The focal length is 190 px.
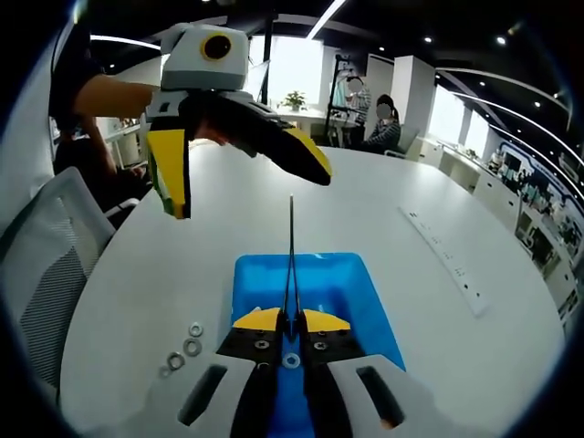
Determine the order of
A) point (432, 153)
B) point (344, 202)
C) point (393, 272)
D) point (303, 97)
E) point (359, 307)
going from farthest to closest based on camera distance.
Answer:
point (303, 97) > point (432, 153) > point (344, 202) > point (393, 272) > point (359, 307)

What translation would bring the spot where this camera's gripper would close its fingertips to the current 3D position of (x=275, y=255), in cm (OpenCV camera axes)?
(-2.1, -3.1, 5.3)

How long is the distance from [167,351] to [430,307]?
0.31 m

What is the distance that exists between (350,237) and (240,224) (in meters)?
0.17

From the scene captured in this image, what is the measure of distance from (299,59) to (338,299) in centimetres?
448.2

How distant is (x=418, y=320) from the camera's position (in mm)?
173

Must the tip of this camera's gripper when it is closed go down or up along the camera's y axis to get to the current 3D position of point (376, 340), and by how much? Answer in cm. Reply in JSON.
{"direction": "down", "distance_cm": 3.8}

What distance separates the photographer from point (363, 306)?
0.16 metres

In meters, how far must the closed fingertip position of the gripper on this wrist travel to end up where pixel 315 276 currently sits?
0.07

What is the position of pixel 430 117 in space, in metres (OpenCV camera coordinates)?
(3.128, -2.419, 3.079)

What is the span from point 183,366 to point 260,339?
4.96 inches

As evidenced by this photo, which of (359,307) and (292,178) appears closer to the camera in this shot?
(359,307)

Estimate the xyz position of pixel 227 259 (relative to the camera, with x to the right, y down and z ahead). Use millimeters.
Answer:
(-84, 47, 234)

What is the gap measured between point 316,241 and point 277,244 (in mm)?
56

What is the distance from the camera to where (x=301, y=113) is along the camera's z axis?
225.0cm

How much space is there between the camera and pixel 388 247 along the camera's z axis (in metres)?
0.28

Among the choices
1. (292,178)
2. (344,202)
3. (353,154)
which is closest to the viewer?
(344,202)

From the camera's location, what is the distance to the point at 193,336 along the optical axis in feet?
0.48

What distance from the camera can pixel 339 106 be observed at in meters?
1.58

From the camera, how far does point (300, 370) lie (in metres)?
0.13

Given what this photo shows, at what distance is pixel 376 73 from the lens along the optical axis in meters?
3.07

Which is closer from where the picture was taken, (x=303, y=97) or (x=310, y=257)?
(x=310, y=257)

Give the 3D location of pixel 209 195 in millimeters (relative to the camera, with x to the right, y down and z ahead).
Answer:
(-166, -54, 354)

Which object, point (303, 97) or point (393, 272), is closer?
point (393, 272)

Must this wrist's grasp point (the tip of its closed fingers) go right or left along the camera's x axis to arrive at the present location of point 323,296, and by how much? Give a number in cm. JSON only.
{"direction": "right", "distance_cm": 2.9}

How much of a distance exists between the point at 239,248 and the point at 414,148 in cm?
406.7

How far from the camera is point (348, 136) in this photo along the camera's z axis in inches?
82.52
